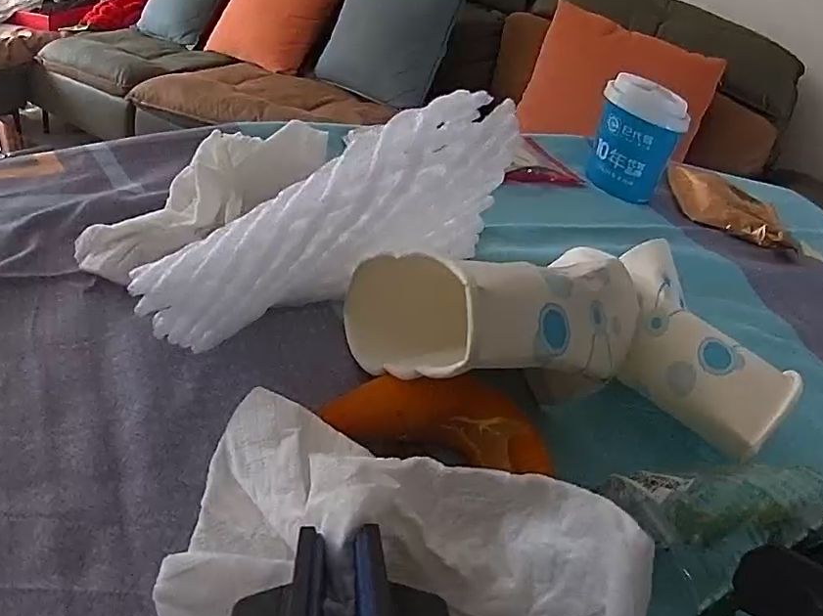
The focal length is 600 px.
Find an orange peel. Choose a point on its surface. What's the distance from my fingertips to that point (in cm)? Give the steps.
Where the fingertips would meet: pixel (332, 547), depth ≈ 13.1 cm
Orange peel: pixel (457, 425), depth ≈ 15.0 cm
Forward = object depth - fingertip depth = 15.0 - 13.1 = 1.9 cm
Right of the fingertips ≈ 3.2 cm
Down from the fingertips ≈ -2.6 cm
Straight-line distance = √(forward² + right² + down²) = √(1.9² + 3.2² + (-2.6)²) = 4.5 cm
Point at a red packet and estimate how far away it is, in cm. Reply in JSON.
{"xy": [540, 171], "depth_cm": 34.3}
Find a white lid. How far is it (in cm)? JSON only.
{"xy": [647, 101], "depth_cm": 30.4}
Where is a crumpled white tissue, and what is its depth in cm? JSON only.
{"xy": [457, 543], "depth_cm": 12.2}
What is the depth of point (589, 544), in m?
0.116
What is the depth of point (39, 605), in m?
0.122
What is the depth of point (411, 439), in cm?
15.4
